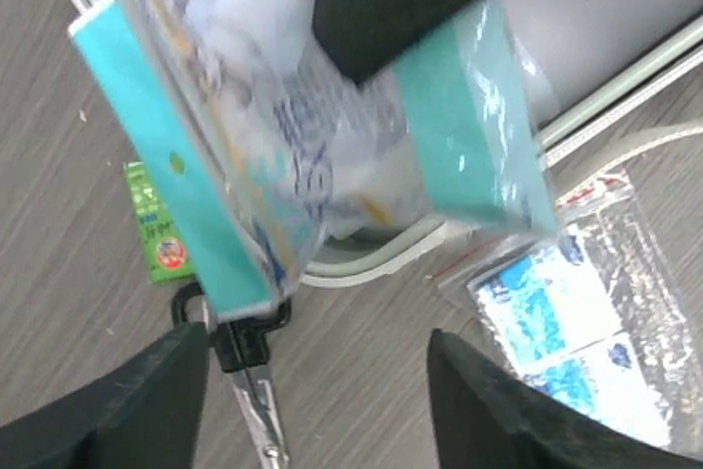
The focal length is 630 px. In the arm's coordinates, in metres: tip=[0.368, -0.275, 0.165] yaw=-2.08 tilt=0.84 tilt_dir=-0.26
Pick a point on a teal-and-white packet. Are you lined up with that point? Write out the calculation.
Teal-and-white packet: at (274, 152)
Spot straight below the gripper: (401, 282)
Error right in the picture ≈ 0.006 m, after correcting for the viewing angle (in raw pixels, the point is left of the landing spot)
Error up in the picture ≈ 0.039 m
Picture right, in the arm's axes = (cos(yaw), sin(yaw)) = (cos(-2.08), sin(-2.08)) = (-0.487, -0.873)
Picture up, in the arm's axes = (-sin(yaw), cos(yaw)) = (0.873, -0.487)
Move = error right × picture right + error up × picture up = 0.006 × (-0.487, -0.873) + 0.039 × (0.873, -0.487) = (0.031, -0.024) m
Target = tip + move = (0.368, -0.275) + (0.031, -0.024) = (0.399, -0.299) m
Length of the move = √(0.031² + (-0.024)²) = 0.039 m
Lined up (within 0.02 m)? 0.039 ≥ 0.02, so no
